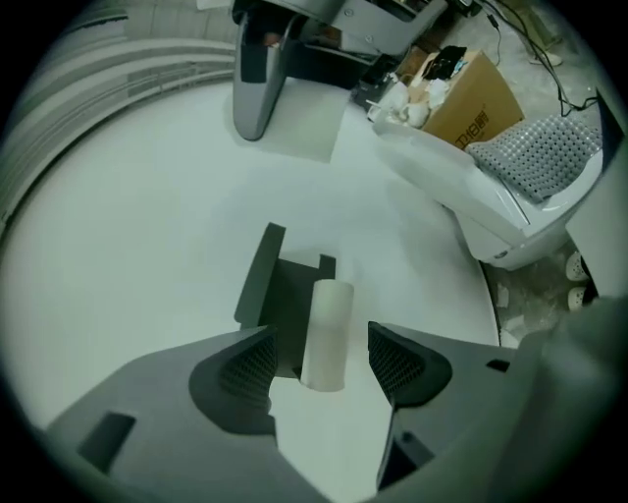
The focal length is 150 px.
[request] Report the depth value at the spot at pixel (227,253).
Options: 11.6 centimetres | 23.1 centimetres
[reply] 23.1 centimetres
[request] Please tell me the depth of the spot at pixel (441,280) as seen from the camera.
Options: 75.2 centimetres | 8.4 centimetres | 17.5 centimetres | 36.2 centimetres
[reply] 36.2 centimetres
[request] Is the spot at pixel (216,174) more distant from the camera than 19 centimetres?
Options: No | Yes
[reply] Yes
[request] what's the real distance the spot at pixel (366,291) to the spot at pixel (348,253)
Options: 8.5 centimetres | 5.6 centimetres
[reply] 8.5 centimetres
[request] Estimate the distance between the camera and the spot at pixel (213,322).
Options: 33.1 centimetres | 17.5 centimetres | 62.6 centimetres
[reply] 17.5 centimetres
[request] Estimate the distance that separates the spot at pixel (304,254) and the spot at pixel (213,322).
Options: 3.9 centimetres | 8.5 centimetres | 18.5 centimetres | 1.8 centimetres
[reply] 18.5 centimetres
[request] For this image, determine the depth of the spot at pixel (366,291).
Options: 16.2 centimetres | 86.2 centimetres | 49.4 centimetres | 28.3 centimetres
[reply] 28.3 centimetres
[request] Is the separation between the spot at pixel (304,254) and the camera under 70 centimetres?
Options: No | Yes
[reply] Yes
